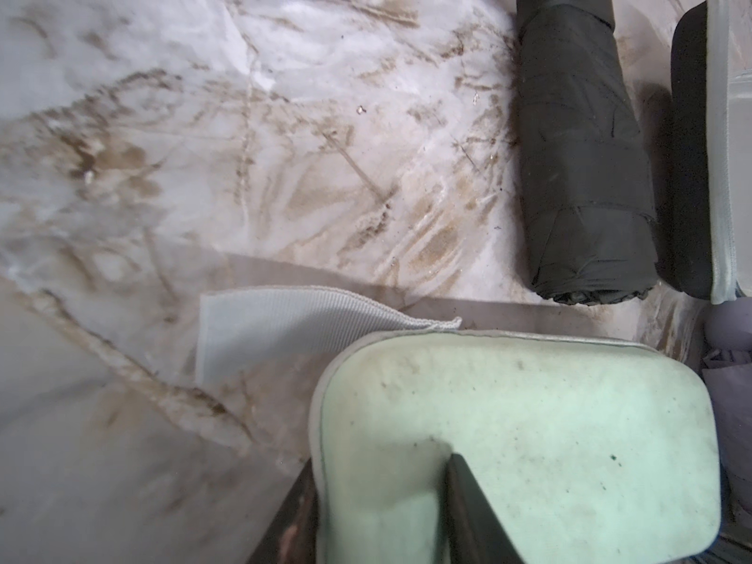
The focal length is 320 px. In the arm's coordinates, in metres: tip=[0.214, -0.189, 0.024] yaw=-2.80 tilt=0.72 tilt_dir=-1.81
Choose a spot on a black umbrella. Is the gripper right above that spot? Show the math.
Black umbrella: at (584, 163)
Going straight down, the gripper lands at: (389, 472)
Gap right in the image ≈ 0.083 m
Gap up in the image ≈ 0.104 m
Image right, in the arm's axes = (cos(yaw), sin(yaw)) = (cos(-2.80), sin(-2.80)) = (-0.942, -0.335)
Image up, in the arm's axes = (-sin(yaw), cos(yaw)) = (0.335, -0.942)
Move = gap right * image right + gap up * image up = 0.083 * (-0.942, -0.335) + 0.104 * (0.335, -0.942) = (-0.043, -0.126) m
New position = tip + move = (0.214, -0.189) + (-0.043, -0.126) = (0.171, -0.315) m
Length of the move = sqrt((-0.043)^2 + (-0.126)^2) = 0.133 m
Lined up (within 0.02 m)? 0.133 >= 0.02, so no
